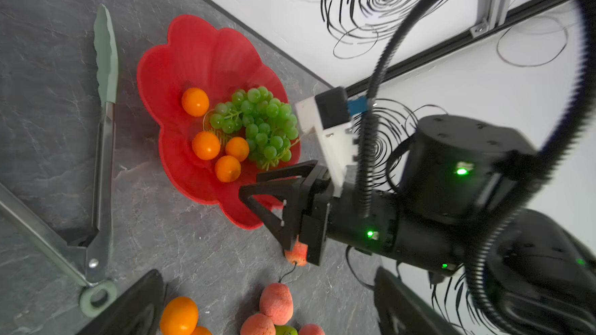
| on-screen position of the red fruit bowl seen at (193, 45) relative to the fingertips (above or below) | Above. |
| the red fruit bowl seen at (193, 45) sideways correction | Left by 91 millimeters. |
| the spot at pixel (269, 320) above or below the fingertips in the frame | Below. |
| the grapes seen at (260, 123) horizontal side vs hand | Left. |
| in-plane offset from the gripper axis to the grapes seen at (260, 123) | Left by 10 millimeters / down by 33 millimeters. |
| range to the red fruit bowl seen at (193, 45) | 281 millimeters. |
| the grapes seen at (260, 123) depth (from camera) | 342 millimeters. |
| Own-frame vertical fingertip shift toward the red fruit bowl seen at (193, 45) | Up. |
